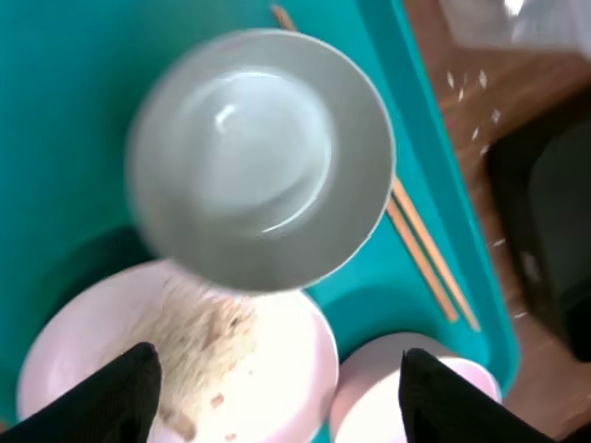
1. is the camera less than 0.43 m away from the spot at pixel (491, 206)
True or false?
true
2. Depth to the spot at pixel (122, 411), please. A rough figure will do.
0.07 m
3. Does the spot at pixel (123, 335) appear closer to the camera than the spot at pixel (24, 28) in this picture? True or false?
false
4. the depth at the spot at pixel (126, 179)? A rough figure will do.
0.21 m
